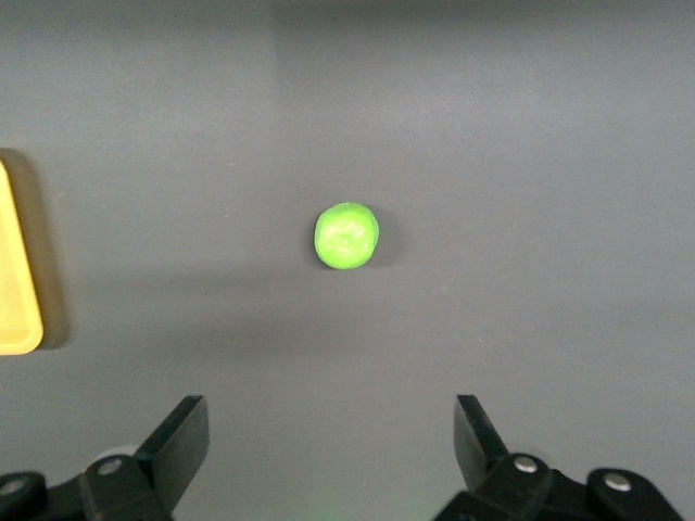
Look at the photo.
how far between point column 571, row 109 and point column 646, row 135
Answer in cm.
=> 9.6cm
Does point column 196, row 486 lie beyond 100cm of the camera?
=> no
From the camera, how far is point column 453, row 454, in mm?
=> 596mm
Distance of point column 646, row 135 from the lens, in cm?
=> 48.8cm
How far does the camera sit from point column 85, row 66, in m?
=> 0.476m
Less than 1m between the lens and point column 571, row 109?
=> yes
